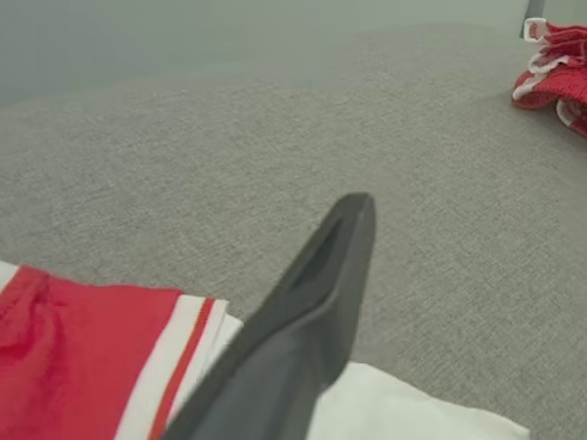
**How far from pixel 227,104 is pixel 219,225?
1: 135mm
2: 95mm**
2

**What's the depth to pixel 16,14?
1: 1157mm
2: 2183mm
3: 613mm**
3

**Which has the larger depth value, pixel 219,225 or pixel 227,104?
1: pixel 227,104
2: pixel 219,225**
1

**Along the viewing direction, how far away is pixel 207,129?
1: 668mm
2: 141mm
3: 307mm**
3

